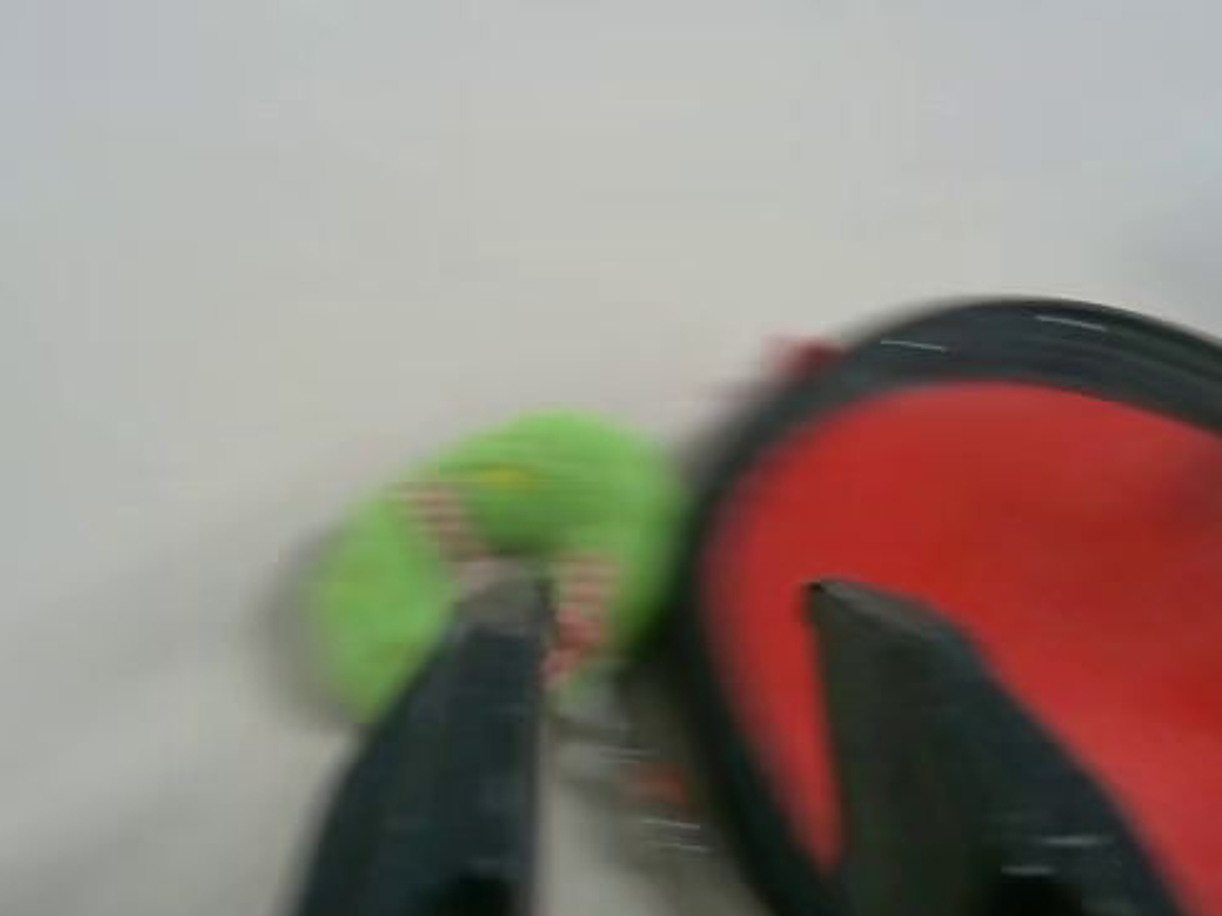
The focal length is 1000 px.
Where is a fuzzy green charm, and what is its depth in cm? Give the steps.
Position in the image: (568, 495)
Edge pixels: (311, 645), (684, 496)
Size in pixels = √((684 - 311)² + (645 - 496)²) = 402 px
Real size ≈ 8.7 cm
Distance = focal length · real size / size in pixels = 1000 · 8.7 / 402 = 21.6 cm
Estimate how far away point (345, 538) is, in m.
0.200
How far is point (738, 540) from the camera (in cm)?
21.6
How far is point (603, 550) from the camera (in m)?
0.205
